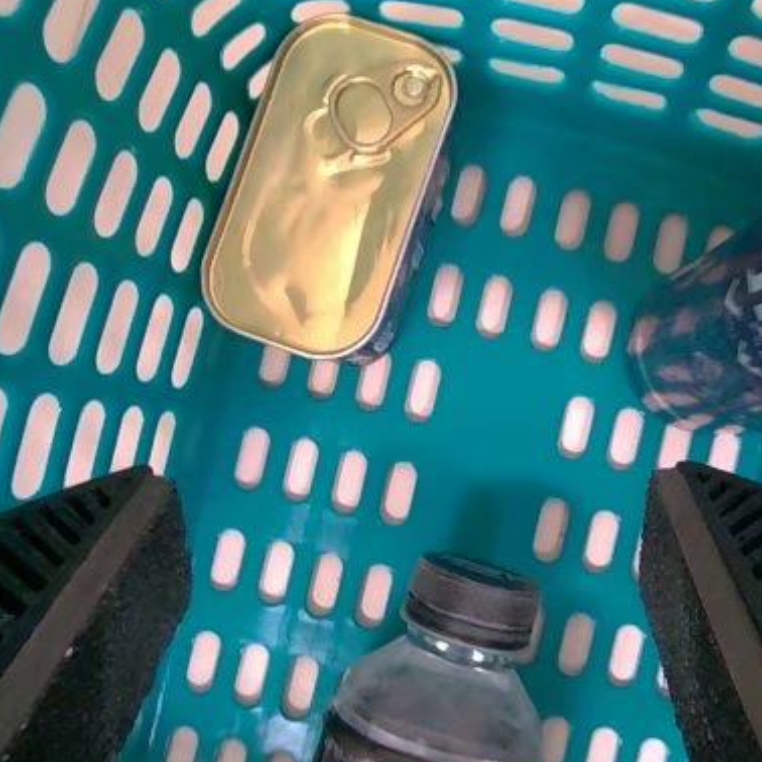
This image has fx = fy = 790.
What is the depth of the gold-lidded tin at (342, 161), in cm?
24.1
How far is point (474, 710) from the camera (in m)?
0.221
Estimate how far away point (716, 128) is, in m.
0.257
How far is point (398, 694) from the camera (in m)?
0.221
